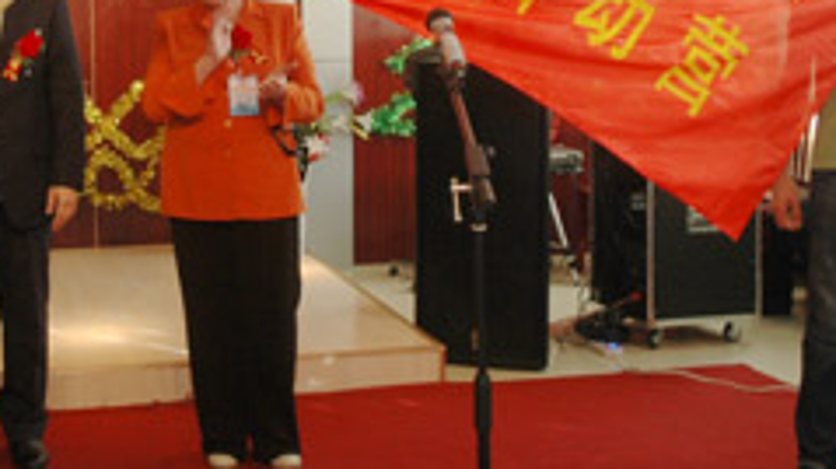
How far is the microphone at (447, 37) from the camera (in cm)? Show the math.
Edges: (434, 9), (458, 74)
Physical span across the line of sight ≈ 12.2 cm
Span in the image = √((458 − 434)² + (74 − 9)²) = 69 px
Focal length ≈ 1320 px
Distance from the camera = focal length × physical span / span in the image = 1320 × 12.2 / 69 = 233.4 cm
